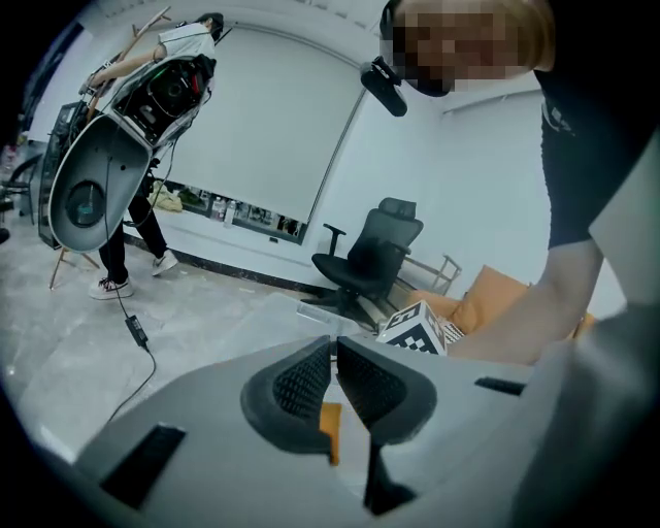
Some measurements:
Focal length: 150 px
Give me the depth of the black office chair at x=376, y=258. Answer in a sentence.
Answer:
Relative to the camera, the black office chair at x=376, y=258 sits at a depth of 1.232 m.
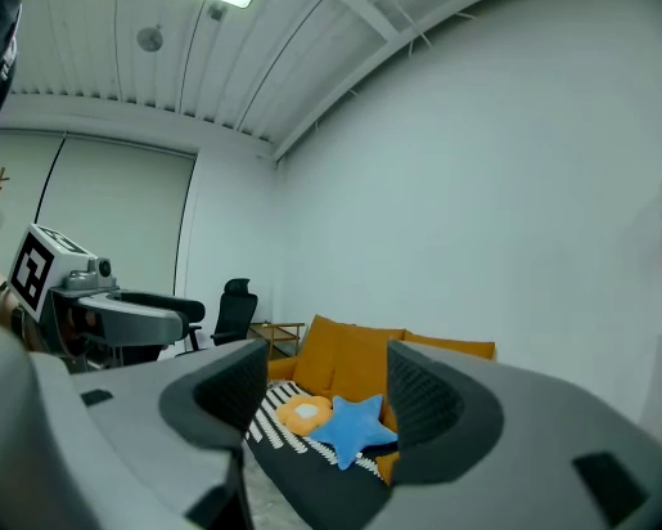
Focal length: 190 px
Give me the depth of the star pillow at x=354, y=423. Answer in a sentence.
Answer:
Relative to the camera, the star pillow at x=354, y=423 sits at a depth of 0.677 m.
